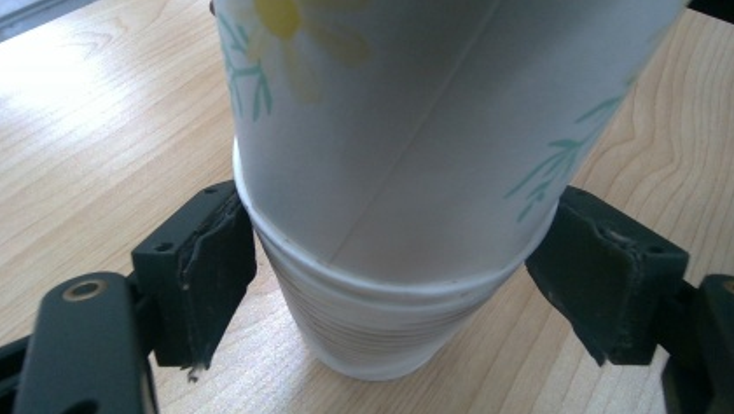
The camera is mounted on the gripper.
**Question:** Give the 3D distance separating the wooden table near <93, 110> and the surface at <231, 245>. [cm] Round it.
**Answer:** 21cm

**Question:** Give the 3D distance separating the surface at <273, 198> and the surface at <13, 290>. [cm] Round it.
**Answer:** 18cm

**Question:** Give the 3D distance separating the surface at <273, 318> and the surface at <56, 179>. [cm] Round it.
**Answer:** 15cm

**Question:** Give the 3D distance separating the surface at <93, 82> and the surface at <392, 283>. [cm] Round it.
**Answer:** 27cm

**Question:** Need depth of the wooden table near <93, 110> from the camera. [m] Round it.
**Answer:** 0.23m

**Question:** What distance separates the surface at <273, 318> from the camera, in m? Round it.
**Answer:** 0.17m

